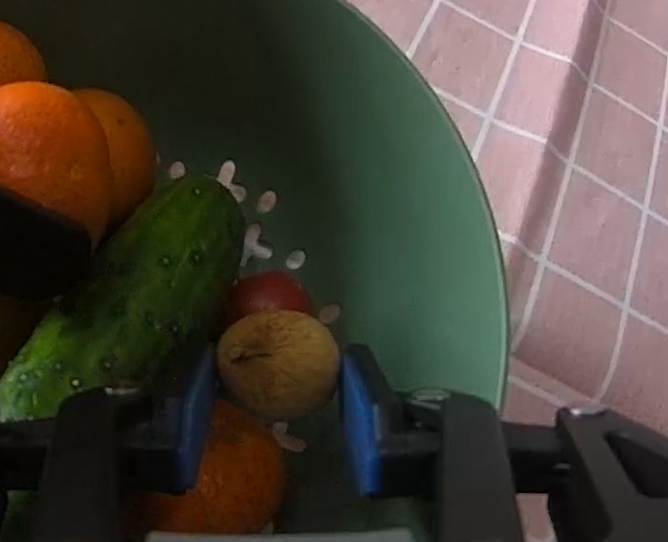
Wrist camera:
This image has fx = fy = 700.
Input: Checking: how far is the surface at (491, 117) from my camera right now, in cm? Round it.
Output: 26
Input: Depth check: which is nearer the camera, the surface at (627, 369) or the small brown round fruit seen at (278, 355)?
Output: small brown round fruit seen at (278, 355)
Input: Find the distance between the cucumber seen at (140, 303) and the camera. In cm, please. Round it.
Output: 16
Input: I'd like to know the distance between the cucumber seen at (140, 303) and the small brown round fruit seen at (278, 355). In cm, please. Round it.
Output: 4
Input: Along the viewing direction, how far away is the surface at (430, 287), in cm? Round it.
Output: 17
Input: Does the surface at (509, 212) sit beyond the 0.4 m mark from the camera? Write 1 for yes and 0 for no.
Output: 0
